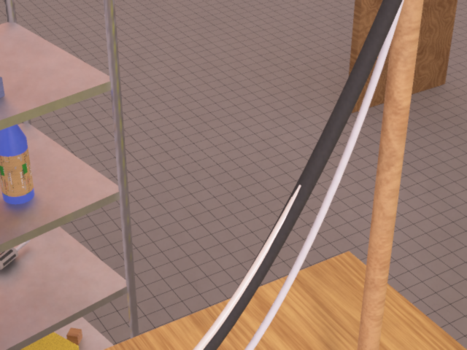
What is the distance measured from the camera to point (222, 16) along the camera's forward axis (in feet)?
12.398

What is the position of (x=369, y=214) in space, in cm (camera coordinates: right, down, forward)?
(39.5, 11.5, 250.4)

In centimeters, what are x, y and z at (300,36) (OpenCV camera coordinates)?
(28.1, -57.9, 360.0)

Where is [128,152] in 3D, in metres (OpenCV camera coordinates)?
(-0.341, -0.072, 2.794)

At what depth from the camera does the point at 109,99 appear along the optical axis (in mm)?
3109

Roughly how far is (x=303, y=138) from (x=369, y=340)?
220.4 centimetres

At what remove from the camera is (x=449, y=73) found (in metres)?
3.304

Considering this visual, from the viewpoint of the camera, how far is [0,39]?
1477 millimetres

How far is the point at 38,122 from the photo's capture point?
296.5 centimetres

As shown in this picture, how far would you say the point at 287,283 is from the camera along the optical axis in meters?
0.584

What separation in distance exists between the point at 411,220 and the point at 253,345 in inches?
77.15

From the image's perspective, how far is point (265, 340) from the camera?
0.848 meters

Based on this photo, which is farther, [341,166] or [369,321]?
[369,321]

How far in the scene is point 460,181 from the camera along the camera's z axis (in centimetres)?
265.5

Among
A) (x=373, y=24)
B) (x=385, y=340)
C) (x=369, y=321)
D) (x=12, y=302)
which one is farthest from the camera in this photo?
(x=12, y=302)

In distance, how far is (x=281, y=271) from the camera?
2281mm

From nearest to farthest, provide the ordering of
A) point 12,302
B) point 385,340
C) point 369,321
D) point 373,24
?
point 373,24, point 369,321, point 385,340, point 12,302

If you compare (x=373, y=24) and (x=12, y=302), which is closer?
(x=373, y=24)

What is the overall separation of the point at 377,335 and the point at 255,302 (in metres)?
0.223

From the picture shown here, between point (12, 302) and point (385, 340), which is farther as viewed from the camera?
point (12, 302)

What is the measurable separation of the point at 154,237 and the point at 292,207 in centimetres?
188.2

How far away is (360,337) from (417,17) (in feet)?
0.910

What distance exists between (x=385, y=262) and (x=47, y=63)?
888 mm
